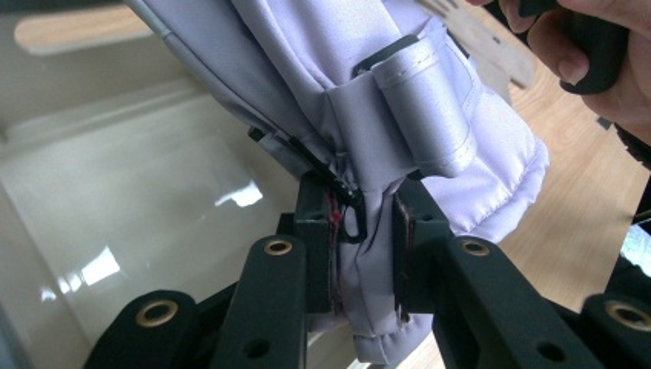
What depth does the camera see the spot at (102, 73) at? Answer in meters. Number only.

0.239

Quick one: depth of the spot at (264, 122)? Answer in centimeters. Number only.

9.5

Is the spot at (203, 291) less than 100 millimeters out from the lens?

no

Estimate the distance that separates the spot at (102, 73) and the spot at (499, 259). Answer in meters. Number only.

0.278

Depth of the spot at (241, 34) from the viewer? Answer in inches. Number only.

3.5

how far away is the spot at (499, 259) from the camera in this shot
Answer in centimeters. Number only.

7.0

